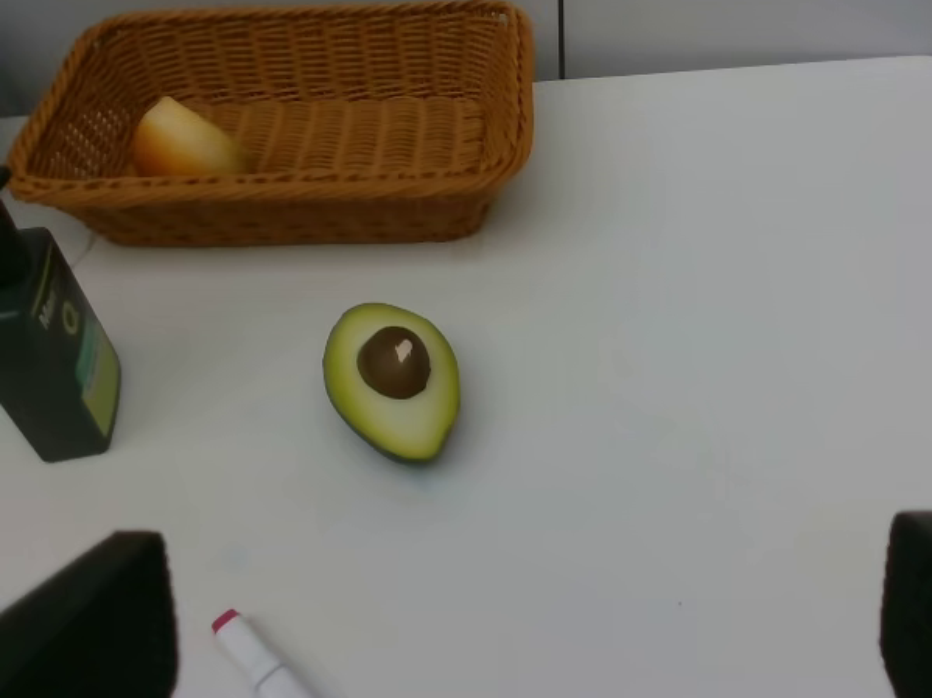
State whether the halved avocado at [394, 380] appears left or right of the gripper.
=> The halved avocado at [394, 380] is positioned to the gripper's left.
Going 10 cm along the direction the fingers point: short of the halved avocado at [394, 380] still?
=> Yes
